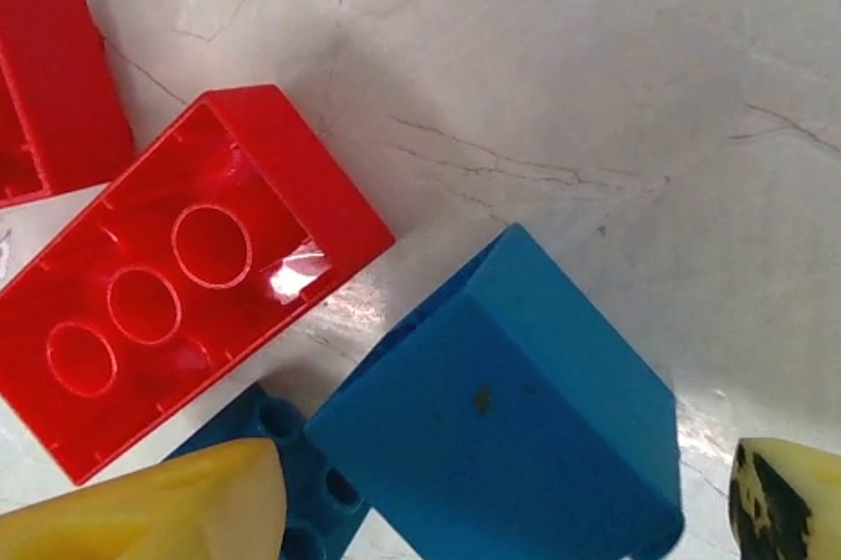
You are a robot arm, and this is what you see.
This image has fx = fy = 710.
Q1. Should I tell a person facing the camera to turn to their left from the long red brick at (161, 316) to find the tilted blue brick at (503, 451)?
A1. Yes.

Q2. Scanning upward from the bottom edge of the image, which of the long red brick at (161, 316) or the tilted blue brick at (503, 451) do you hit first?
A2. The tilted blue brick.

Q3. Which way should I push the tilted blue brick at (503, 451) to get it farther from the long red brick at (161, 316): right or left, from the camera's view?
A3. Right.

